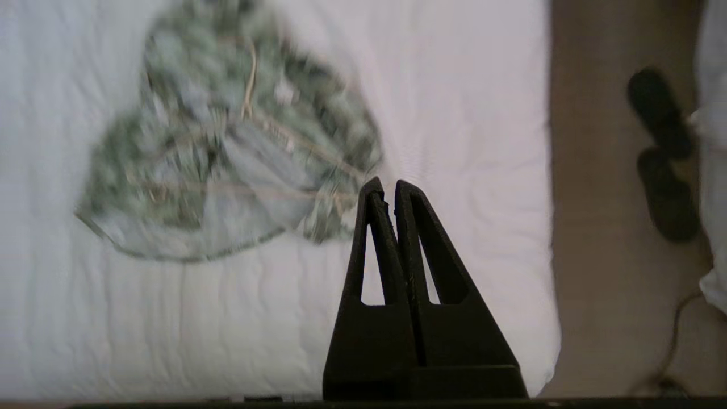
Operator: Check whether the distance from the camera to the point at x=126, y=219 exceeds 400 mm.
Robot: yes
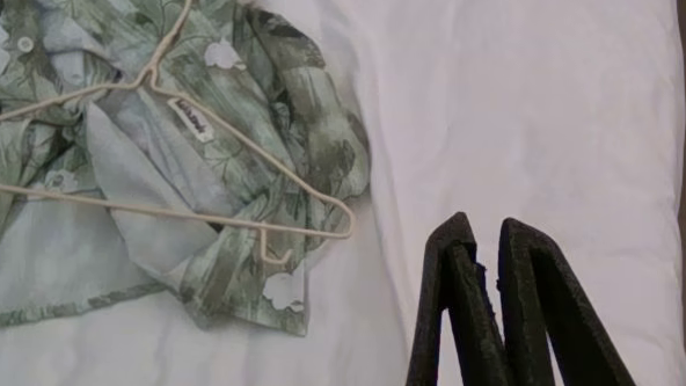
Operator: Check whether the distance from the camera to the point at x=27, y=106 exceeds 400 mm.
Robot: yes
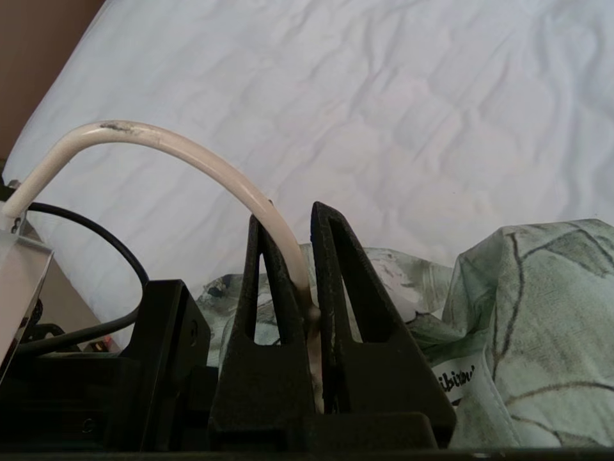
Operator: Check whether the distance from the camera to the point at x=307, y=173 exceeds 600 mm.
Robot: no
